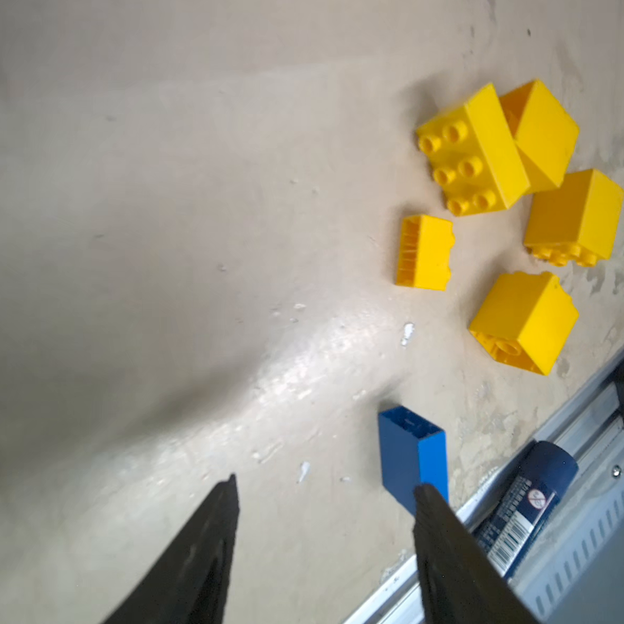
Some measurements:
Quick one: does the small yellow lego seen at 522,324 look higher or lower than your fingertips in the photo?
higher
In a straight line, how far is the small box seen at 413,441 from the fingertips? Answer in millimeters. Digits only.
74
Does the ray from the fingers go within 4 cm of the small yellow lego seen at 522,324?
nope
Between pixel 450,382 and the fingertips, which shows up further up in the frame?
pixel 450,382
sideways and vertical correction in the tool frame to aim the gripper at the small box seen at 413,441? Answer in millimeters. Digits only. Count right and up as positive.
(40, -34)
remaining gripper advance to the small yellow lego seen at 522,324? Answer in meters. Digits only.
0.090
